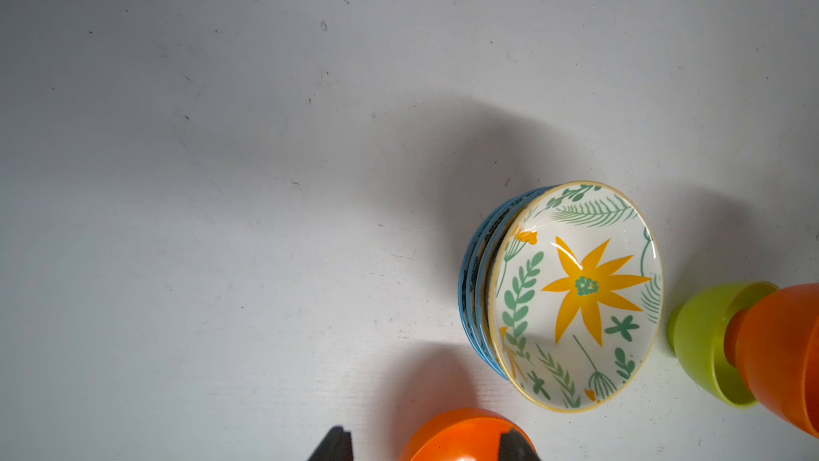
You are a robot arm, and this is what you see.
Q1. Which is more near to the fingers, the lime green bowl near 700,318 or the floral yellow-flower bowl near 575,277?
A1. the floral yellow-flower bowl

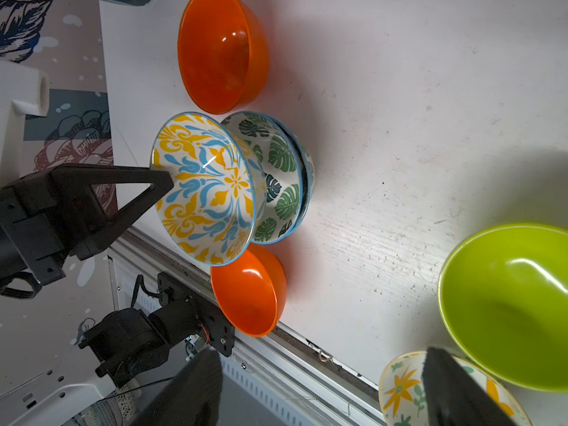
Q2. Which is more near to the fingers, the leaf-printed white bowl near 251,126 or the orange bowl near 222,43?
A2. the leaf-printed white bowl

